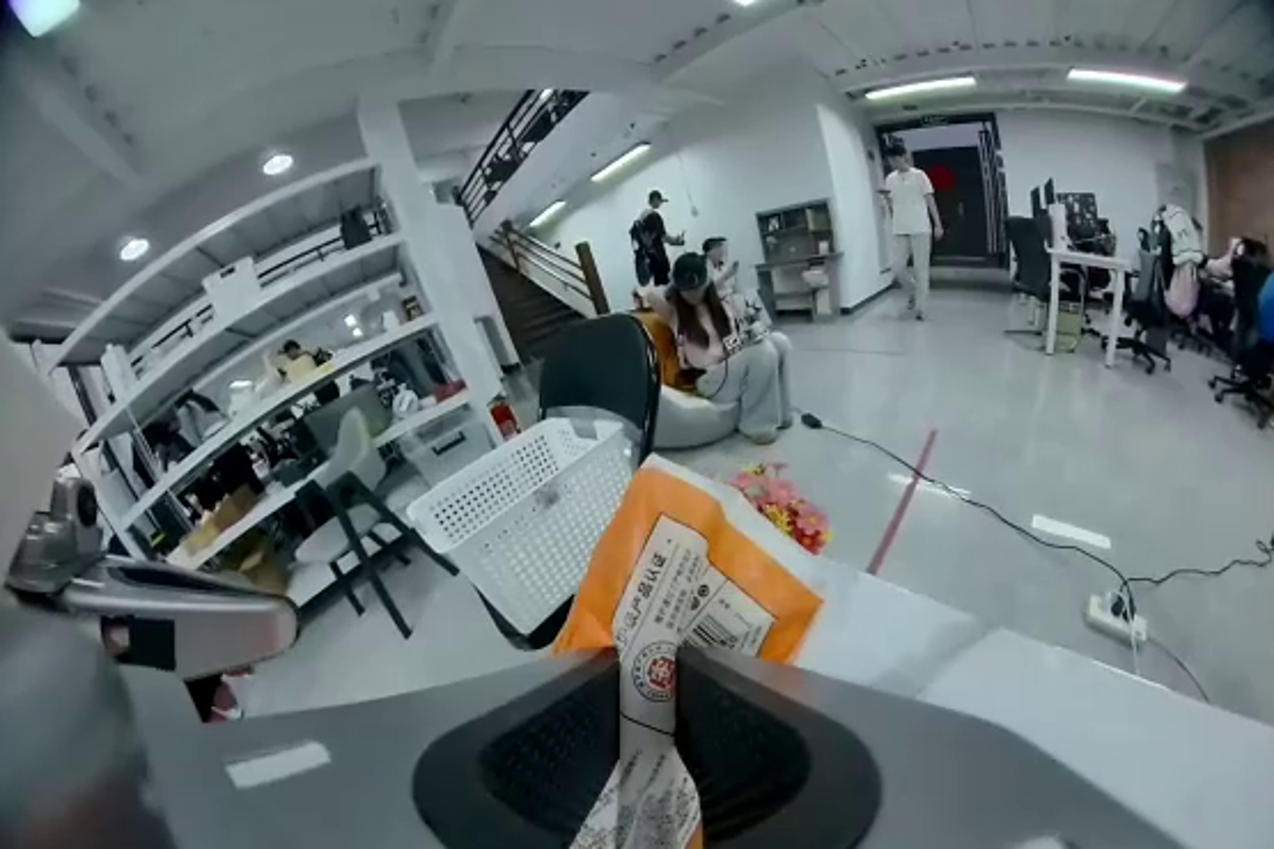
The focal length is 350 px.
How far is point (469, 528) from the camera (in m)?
0.63
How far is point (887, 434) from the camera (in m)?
1.39
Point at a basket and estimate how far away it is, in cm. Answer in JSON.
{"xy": [522, 522], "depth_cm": 46.2}
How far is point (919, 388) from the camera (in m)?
1.65
